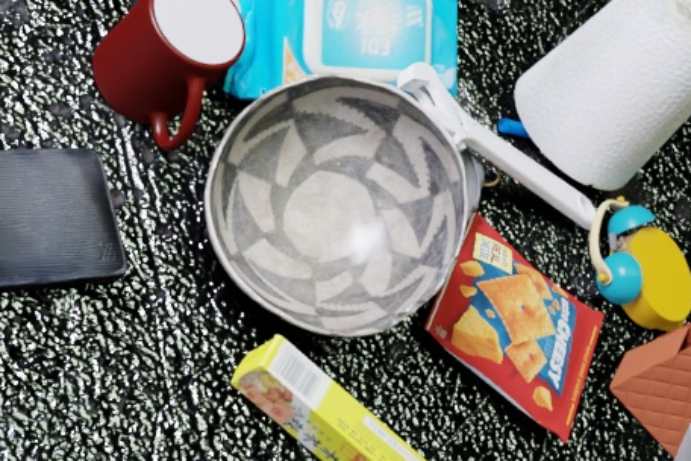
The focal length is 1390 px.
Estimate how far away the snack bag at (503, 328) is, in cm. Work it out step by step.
Edges: (474, 215), (566, 440)
True size: about 18.6 cm
Size in the image = sqrt((566 - 474)^2 + (440 - 215)^2) = 243 px
Depth = focal length * true size / size in the image = 1390 * 18.6 / 243 = 106.4 cm
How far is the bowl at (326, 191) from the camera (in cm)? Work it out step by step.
Edges: (204, 202), (477, 202)
True size: about 18.9 cm
Size in the image = 477 - 204 = 273 px
Depth = focal length * true size / size in the image = 1390 * 18.9 / 273 = 96.2 cm
